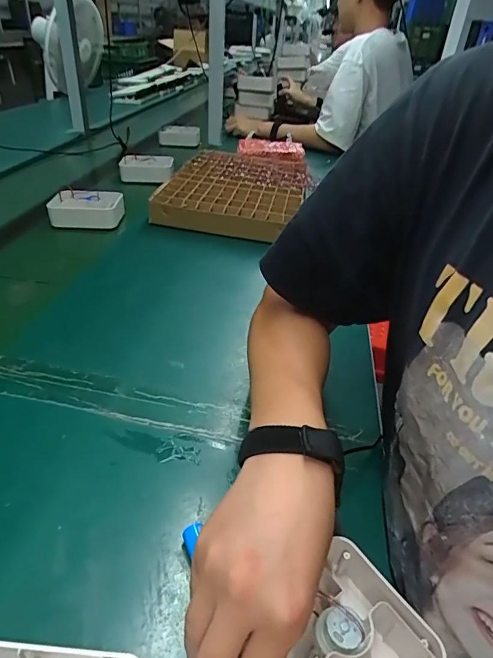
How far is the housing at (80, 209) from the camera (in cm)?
86.2
